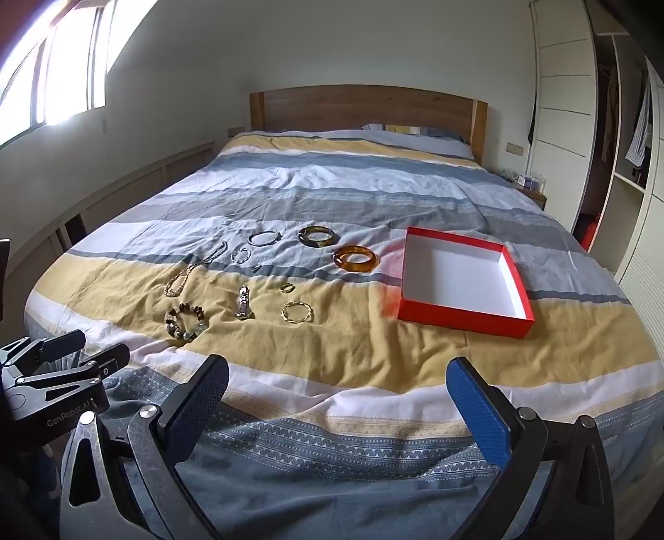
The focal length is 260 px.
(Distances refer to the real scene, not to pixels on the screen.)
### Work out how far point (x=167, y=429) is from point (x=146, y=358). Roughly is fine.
293 mm

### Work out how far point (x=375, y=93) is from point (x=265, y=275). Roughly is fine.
1804 mm

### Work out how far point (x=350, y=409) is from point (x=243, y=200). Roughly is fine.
672 mm

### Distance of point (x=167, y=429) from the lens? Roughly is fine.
55 mm

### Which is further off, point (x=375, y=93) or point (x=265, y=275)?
point (x=375, y=93)

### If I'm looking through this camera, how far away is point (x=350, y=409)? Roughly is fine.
228 mm

